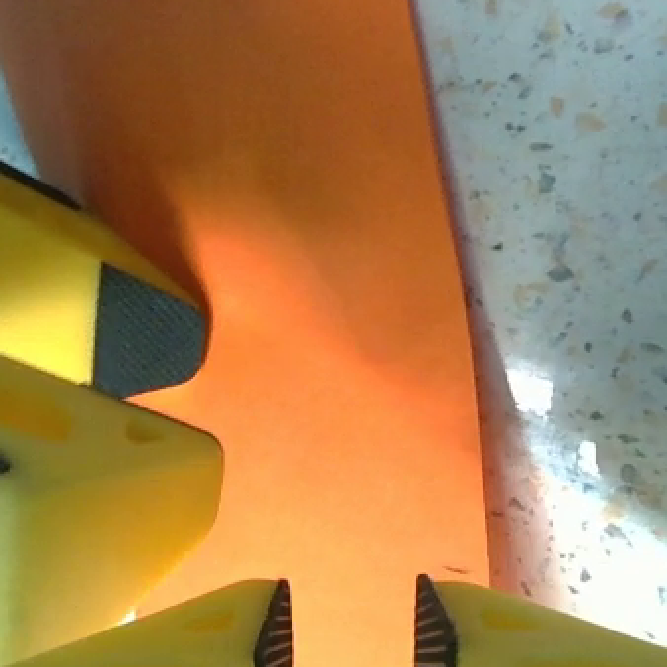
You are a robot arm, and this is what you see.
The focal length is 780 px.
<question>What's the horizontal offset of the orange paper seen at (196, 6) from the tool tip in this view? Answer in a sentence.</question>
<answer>Seen from the wrist camera, the orange paper seen at (196, 6) is offset from the fingertips by 2.6 centimeters left.</answer>
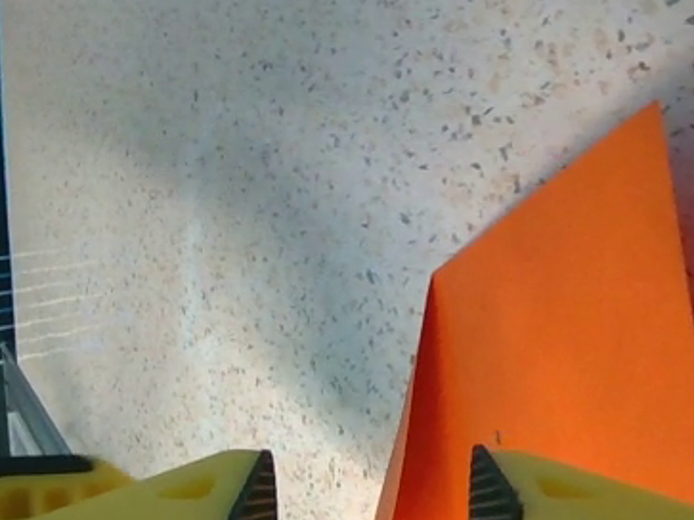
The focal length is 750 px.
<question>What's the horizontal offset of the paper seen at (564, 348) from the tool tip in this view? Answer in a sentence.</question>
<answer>Seen from the wrist camera, the paper seen at (564, 348) is offset from the fingertips by 4.3 centimeters right.</answer>
